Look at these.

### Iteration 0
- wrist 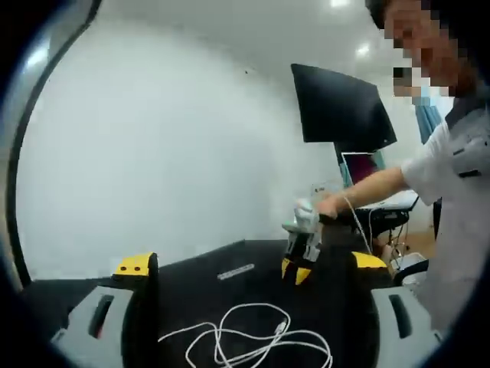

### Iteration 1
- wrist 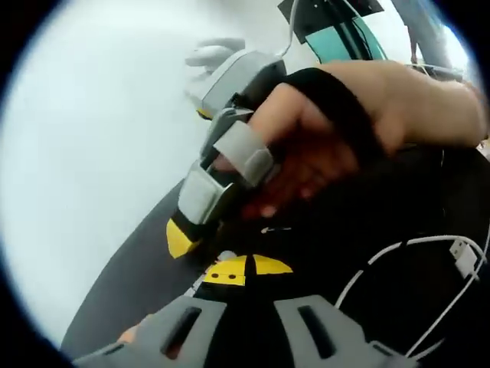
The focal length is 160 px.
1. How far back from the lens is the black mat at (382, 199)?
0.099 m.
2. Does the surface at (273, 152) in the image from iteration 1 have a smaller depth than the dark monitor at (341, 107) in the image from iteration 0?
Yes.
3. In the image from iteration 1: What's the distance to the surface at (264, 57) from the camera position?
0.078 m.
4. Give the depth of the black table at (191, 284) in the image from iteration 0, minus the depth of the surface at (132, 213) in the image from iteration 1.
0.052 m.
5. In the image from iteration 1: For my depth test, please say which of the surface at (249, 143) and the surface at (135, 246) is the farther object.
The surface at (135, 246).
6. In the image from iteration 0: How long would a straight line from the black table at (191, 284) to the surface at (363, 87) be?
1.172 m.
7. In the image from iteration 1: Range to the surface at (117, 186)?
0.313 m.
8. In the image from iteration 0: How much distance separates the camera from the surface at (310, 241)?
0.341 m.
